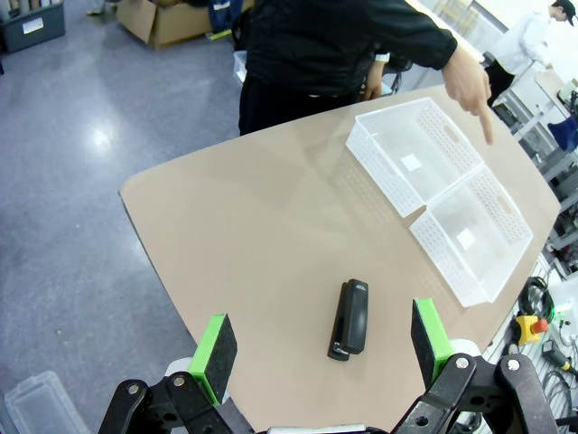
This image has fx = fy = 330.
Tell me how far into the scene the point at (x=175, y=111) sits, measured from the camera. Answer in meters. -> 1.697 meters
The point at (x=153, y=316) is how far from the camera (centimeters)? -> 117.9 centimeters
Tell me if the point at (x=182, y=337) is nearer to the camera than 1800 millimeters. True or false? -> True
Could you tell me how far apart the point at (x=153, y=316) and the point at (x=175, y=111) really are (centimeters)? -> 112.4 centimeters
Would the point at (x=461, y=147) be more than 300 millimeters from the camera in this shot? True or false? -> True
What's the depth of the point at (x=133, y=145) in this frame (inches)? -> 59.8 inches
